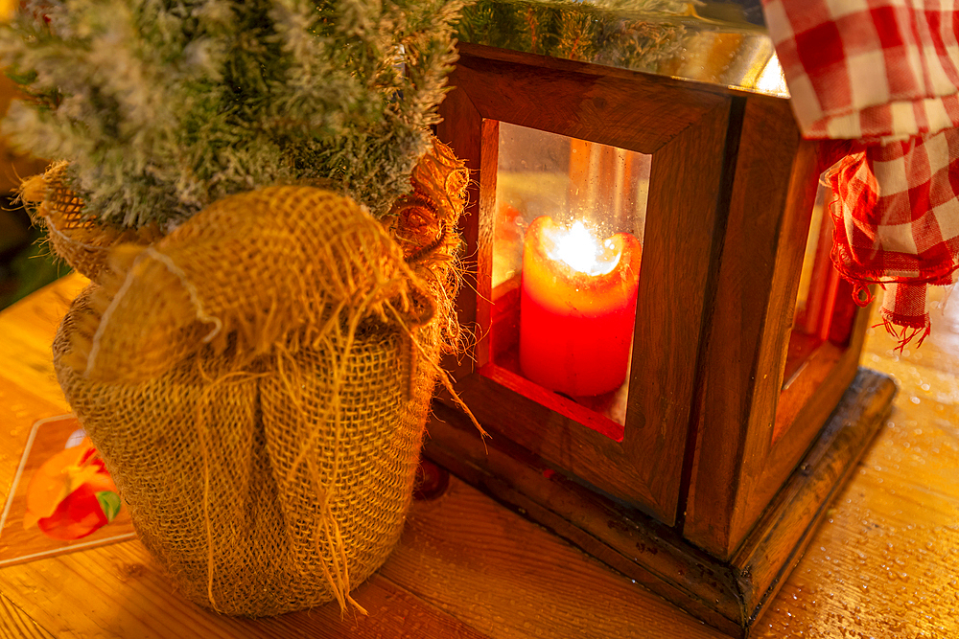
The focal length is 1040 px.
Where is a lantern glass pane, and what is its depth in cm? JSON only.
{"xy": [567, 266], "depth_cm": 59.5}
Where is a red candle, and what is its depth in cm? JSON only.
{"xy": [577, 307], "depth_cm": 60.3}
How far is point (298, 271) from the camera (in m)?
0.454
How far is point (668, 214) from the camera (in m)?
0.527
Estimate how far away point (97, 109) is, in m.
0.446
